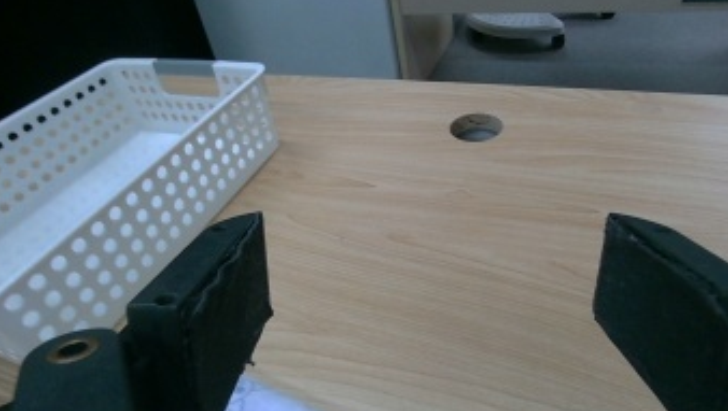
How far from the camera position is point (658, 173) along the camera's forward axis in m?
0.344

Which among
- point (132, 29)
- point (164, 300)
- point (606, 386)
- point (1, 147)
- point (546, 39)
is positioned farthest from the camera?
point (546, 39)

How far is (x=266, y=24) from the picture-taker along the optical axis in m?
1.590

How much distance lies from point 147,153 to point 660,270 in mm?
516

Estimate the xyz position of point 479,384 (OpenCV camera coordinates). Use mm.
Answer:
(62, 97, 248)

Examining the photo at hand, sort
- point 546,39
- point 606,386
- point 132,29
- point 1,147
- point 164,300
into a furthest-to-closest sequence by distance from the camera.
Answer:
point 546,39
point 132,29
point 1,147
point 606,386
point 164,300

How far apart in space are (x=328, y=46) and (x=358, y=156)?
49.12 inches

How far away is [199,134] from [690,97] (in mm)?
429

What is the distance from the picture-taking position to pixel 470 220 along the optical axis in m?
0.343

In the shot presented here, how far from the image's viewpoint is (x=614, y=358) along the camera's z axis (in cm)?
24.4

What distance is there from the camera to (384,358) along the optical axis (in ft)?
0.891

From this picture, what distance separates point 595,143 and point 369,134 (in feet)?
0.674

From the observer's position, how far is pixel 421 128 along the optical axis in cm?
45.3

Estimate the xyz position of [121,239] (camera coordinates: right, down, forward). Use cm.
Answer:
(-16.0, 2.3, 31.9)

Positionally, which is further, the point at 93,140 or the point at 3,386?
the point at 93,140

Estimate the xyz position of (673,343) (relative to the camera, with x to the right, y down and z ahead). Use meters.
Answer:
(0.050, 0.022, 0.072)

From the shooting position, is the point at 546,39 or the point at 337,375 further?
the point at 546,39

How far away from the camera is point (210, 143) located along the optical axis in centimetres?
37.7

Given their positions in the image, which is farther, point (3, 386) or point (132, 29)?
point (132, 29)

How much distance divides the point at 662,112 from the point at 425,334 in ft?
0.996

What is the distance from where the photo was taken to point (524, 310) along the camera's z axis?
10.90 inches

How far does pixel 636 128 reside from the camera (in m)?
0.390

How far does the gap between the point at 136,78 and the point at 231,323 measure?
49.6 cm
